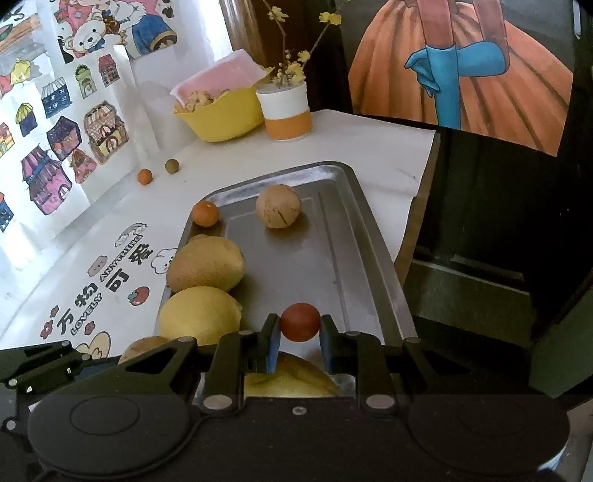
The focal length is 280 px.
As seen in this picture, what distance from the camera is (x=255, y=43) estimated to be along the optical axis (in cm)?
45.1

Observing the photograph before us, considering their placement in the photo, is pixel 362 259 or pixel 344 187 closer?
pixel 362 259

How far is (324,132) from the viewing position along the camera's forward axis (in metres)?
0.444

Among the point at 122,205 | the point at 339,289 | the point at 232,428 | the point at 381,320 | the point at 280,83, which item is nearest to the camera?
the point at 232,428

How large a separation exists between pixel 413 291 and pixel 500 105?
0.686 metres

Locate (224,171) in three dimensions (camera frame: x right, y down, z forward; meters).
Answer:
(-0.118, -0.132, 0.411)

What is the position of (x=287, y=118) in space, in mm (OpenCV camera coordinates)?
(-20, -222, 409)

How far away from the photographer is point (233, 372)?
0.225 ft

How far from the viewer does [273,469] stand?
37 millimetres

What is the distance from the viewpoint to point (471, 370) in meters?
0.063

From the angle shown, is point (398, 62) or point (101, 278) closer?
point (101, 278)

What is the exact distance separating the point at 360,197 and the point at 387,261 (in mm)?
87

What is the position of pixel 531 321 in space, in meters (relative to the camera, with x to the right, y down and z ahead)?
(0.844, 0.238, 0.720)

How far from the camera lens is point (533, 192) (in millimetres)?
559

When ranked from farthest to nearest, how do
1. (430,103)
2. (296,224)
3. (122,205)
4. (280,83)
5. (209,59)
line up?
1. (430,103)
2. (209,59)
3. (122,205)
4. (280,83)
5. (296,224)

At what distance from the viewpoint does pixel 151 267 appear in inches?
11.45

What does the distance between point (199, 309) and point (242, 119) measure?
39.0 centimetres

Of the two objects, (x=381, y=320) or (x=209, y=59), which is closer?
(x=381, y=320)

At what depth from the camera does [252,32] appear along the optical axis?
43.1 centimetres

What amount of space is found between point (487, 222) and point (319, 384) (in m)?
0.843

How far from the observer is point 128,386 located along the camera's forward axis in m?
0.054

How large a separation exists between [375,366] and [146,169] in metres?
0.523

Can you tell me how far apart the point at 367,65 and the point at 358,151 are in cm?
40.0
